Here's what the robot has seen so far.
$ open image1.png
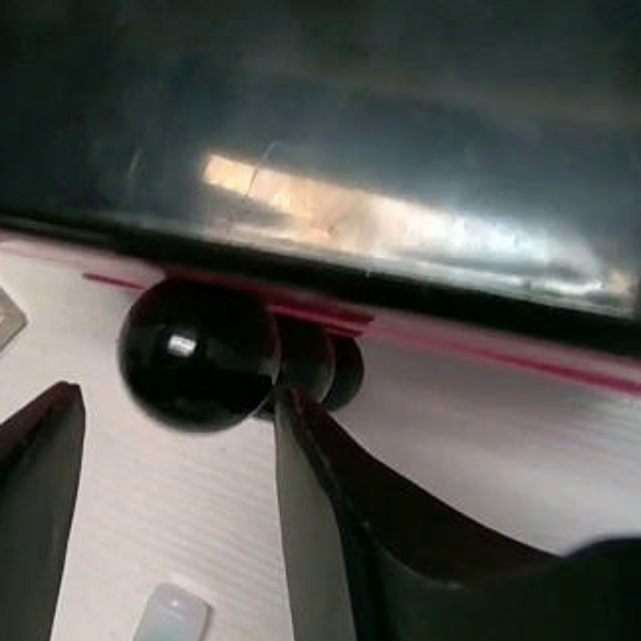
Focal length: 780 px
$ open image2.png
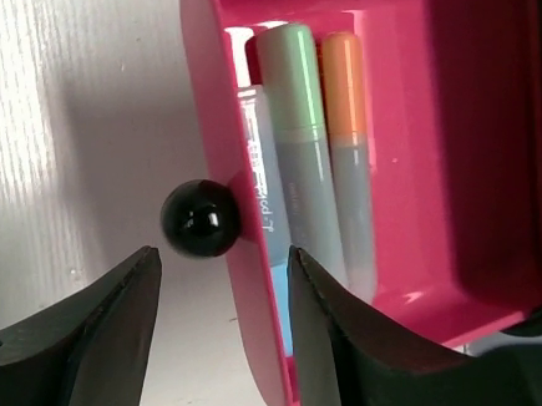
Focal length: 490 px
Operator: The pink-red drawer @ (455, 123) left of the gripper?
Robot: No
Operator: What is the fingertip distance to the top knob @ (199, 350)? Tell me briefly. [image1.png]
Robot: 1.5 cm in a straight line.
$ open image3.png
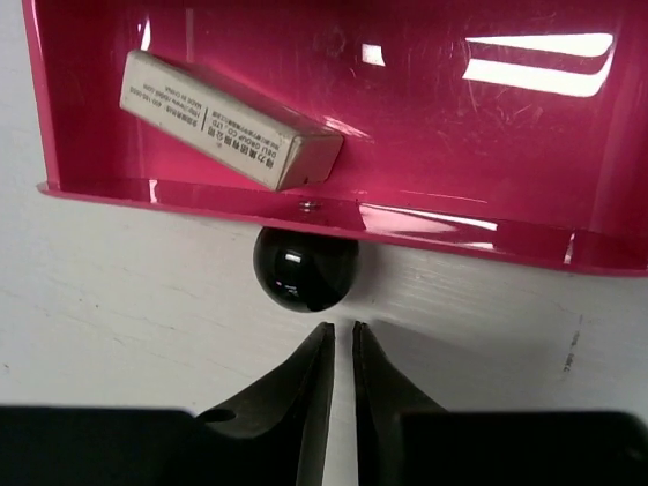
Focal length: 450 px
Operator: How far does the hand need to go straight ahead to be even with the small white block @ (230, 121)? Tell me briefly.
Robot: 2.3 cm in the pointing direction.
